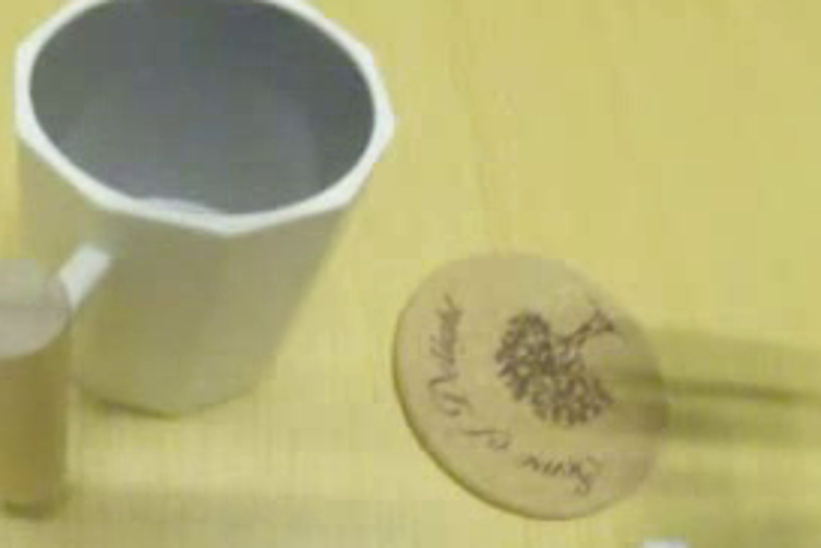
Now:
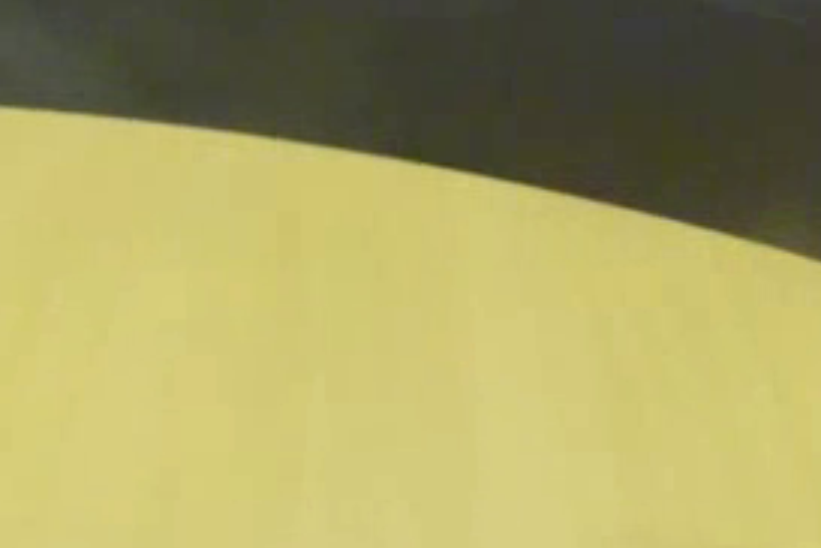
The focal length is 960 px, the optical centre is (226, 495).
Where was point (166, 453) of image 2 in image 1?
out of view
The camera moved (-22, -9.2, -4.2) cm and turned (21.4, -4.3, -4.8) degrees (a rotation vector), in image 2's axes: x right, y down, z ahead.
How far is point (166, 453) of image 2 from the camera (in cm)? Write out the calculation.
Match in image 1: out of view, so can't triangulate
Depth by eye: about 46.8 cm
